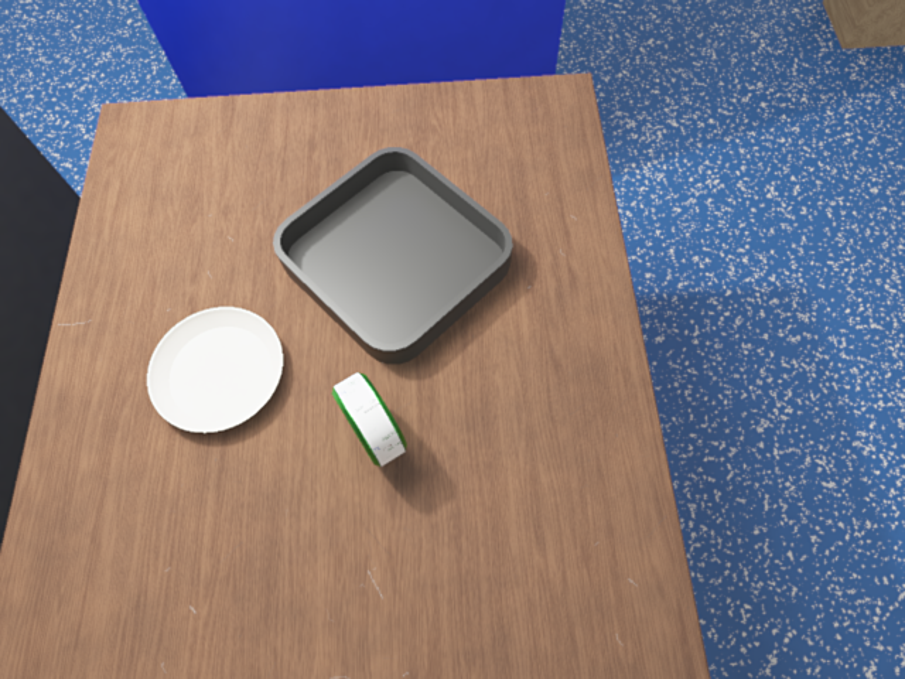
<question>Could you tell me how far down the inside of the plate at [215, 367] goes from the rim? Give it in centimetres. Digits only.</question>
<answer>1.5</answer>
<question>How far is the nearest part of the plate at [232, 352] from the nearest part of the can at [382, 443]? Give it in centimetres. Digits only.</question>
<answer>6.9</answer>
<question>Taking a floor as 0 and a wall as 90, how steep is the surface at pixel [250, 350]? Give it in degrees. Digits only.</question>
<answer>0</answer>
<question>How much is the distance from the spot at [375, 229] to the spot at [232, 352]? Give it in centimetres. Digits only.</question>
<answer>20.7</answer>
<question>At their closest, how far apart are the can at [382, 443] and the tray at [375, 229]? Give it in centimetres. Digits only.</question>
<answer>3.5</answer>
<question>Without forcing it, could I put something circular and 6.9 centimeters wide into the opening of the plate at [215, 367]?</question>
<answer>Yes.</answer>
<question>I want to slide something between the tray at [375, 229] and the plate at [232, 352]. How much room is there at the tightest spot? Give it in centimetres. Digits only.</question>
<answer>5.4</answer>
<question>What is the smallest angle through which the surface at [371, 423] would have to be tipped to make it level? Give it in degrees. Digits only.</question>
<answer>25</answer>
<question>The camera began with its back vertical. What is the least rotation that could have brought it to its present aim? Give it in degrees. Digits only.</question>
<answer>65</answer>
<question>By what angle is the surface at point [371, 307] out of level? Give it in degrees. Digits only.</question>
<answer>0</answer>
